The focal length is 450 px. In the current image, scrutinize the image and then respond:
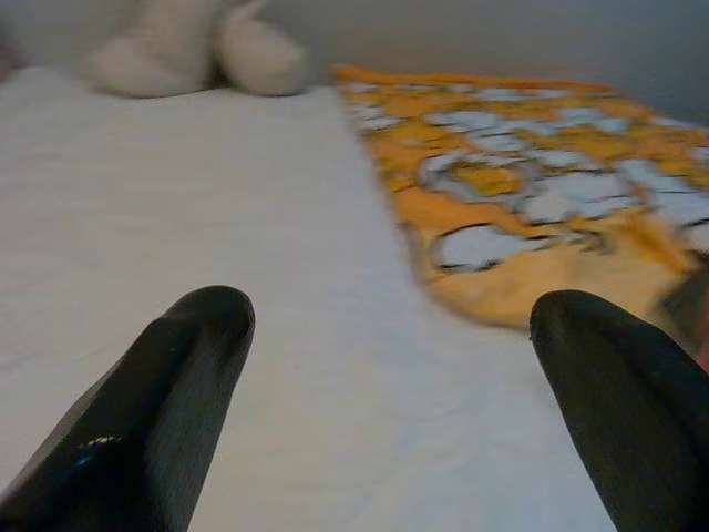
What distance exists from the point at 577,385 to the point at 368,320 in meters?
0.30

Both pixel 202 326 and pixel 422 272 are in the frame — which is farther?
pixel 422 272

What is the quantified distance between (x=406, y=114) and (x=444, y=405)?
0.69 m

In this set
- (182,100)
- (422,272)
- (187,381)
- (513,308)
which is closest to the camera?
(187,381)

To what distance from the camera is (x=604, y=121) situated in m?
0.92

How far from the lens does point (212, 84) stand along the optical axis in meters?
1.00

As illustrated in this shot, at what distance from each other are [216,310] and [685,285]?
1.420 ft

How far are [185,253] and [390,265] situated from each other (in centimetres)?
20.8

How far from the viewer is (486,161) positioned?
68.9 cm

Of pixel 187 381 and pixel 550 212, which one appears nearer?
pixel 187 381

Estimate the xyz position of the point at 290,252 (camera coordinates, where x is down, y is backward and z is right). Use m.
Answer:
(-0.015, -0.468, -0.072)

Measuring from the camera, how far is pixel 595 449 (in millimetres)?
80

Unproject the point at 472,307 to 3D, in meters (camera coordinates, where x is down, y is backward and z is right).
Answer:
(0.036, -0.392, 0.098)

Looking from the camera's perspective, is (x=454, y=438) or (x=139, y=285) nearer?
(x=454, y=438)

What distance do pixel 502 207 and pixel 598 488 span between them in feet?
1.66

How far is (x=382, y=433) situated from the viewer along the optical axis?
0.29 metres

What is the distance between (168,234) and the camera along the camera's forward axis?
0.48m

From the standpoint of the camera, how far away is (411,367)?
0.34 meters

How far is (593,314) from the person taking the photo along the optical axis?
0.08 metres

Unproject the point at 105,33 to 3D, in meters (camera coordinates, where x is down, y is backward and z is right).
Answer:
(-0.539, -1.034, -0.590)

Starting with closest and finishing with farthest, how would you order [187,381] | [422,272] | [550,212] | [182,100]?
[187,381] < [422,272] < [550,212] < [182,100]

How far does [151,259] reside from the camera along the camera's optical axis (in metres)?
0.44

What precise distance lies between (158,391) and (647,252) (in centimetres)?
48.7
